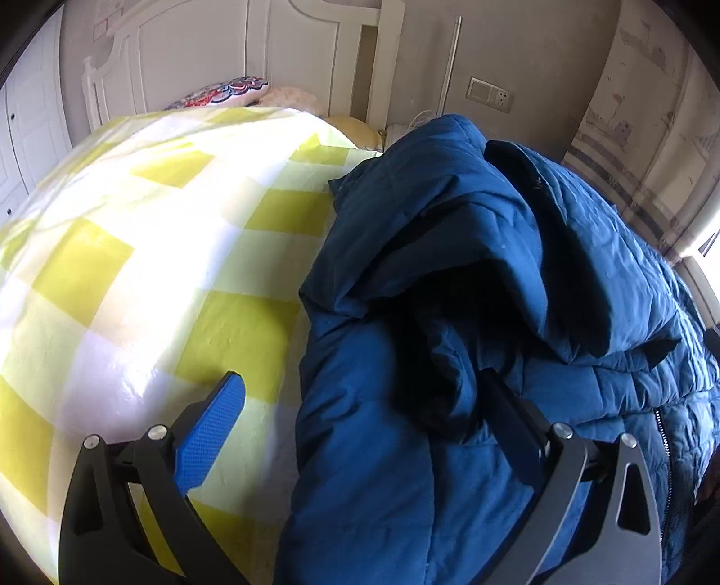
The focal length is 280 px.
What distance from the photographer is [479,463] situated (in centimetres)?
9.3

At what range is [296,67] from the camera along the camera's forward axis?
0.700m

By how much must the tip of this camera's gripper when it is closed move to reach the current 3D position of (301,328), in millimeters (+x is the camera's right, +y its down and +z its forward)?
(-29, -18, 11)

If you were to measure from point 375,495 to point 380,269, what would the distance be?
0.281ft

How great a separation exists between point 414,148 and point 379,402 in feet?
0.364

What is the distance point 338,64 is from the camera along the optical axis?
2.258ft

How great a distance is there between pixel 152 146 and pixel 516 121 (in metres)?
1.102

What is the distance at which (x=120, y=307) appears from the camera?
4.30 inches

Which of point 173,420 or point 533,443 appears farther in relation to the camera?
point 173,420

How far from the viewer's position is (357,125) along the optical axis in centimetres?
77.0

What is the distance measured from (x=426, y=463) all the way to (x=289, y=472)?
0.056m

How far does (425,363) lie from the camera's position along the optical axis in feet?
0.368

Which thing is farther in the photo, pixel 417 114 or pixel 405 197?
pixel 417 114

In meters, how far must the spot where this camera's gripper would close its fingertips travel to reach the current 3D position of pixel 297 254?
0.085

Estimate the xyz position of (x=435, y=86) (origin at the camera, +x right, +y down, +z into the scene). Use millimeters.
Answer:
(264, -723, 728)

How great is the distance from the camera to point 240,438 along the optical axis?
10.2 cm

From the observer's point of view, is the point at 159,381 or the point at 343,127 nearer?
the point at 159,381

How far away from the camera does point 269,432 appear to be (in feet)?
0.348

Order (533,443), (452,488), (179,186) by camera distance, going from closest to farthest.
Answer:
1. (533,443)
2. (452,488)
3. (179,186)

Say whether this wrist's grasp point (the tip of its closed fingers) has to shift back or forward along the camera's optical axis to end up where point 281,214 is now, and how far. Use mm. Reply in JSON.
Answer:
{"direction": "forward", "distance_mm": 70}

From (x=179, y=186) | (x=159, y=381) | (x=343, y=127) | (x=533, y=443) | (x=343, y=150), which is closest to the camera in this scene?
(x=533, y=443)

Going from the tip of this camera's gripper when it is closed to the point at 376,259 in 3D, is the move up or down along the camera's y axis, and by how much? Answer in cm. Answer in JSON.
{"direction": "up", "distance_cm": 4.9}

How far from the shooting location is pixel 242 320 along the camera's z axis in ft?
0.456

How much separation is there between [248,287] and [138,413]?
0.316 ft

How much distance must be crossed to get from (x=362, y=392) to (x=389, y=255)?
0.054 metres

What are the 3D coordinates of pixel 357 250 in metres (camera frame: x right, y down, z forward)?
(-0.001, -0.018, 0.107)

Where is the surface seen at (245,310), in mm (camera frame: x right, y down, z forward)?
(-62, 7, 144)
